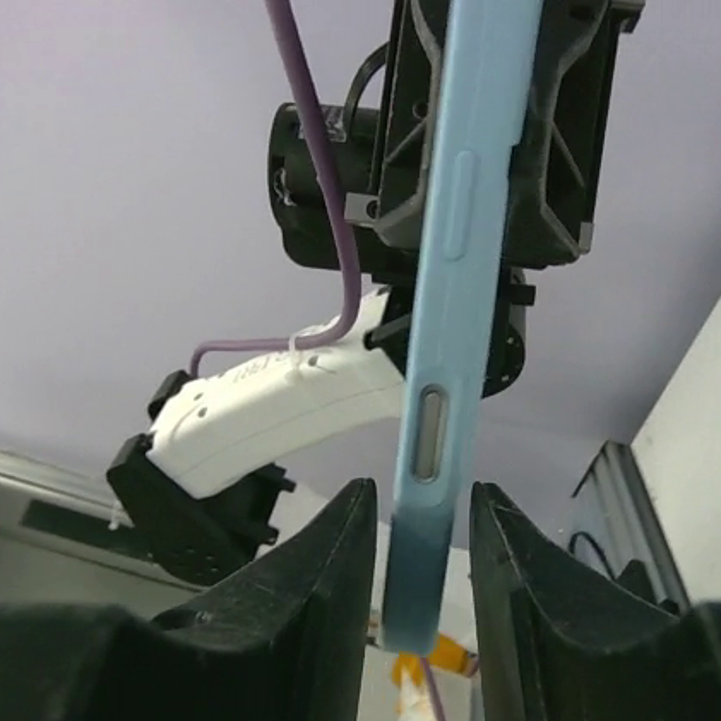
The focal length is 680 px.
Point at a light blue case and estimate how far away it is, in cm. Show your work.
Pixel: (492, 38)
Edge pixels: (414, 318), (490, 329)
Size in the image = sqrt((490 - 414)**2 + (329 - 318)**2) = 77 px
Actual size ~ 1.3 cm
Distance from the camera = focal length * actual size / size in the image = 680 * 1.3 / 77 = 11.5 cm
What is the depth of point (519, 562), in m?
0.10
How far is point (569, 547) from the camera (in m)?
0.82
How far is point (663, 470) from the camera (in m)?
0.66
